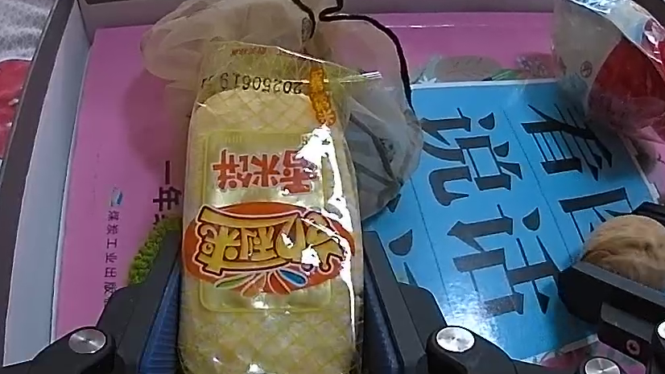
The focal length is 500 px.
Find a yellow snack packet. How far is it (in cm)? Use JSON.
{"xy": [272, 287], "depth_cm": 9.7}
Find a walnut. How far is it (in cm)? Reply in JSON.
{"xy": [634, 247], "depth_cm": 12.1}
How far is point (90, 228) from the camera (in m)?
0.149
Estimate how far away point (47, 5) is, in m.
0.225
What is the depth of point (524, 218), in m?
0.156
